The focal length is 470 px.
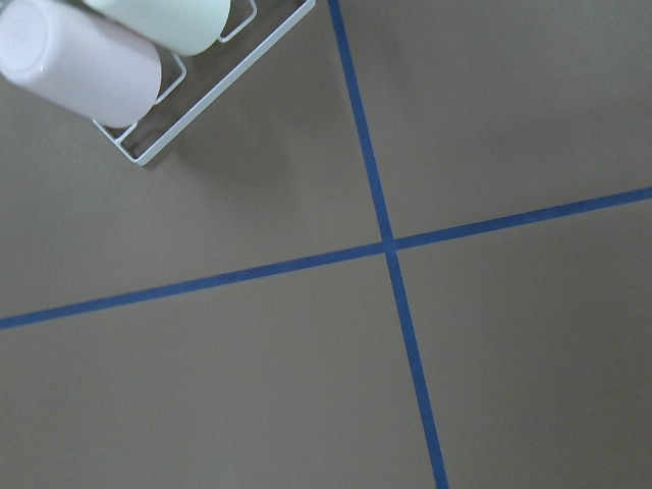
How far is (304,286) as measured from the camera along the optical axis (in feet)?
1.352

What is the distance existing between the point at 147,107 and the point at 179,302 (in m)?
0.167

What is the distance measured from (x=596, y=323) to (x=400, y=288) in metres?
0.162

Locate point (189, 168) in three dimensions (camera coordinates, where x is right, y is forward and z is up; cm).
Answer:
(-12.4, 43.1, 7.2)

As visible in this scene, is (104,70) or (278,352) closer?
(104,70)

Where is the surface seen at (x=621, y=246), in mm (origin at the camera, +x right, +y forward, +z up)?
(246, 394, 1)

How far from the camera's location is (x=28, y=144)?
17.62 inches

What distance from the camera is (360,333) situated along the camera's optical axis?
1.325 ft

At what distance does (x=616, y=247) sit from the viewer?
39.4 cm

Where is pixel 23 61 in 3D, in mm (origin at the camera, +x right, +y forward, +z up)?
(-188, 292, 115)

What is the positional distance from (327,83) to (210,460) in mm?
346

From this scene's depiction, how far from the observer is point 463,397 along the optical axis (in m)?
0.392

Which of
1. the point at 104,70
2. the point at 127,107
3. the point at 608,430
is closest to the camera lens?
the point at 104,70

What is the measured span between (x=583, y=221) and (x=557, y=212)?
0.022 meters

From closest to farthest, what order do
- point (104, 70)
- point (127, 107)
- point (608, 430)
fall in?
point (104, 70) → point (127, 107) → point (608, 430)

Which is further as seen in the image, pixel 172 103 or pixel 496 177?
pixel 172 103

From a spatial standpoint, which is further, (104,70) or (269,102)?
(269,102)

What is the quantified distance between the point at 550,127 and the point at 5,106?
505 mm

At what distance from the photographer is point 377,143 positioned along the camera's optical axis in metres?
0.420

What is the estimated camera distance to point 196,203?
1.402 ft

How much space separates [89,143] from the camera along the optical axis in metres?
0.442

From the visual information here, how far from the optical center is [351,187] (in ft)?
1.369

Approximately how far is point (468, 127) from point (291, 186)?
0.534ft
